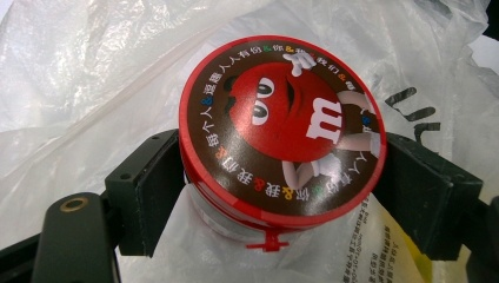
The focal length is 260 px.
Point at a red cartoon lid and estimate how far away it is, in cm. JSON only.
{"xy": [283, 129], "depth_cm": 7.1}
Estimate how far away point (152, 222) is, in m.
0.071
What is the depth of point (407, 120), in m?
0.155
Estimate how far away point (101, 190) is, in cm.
12.8
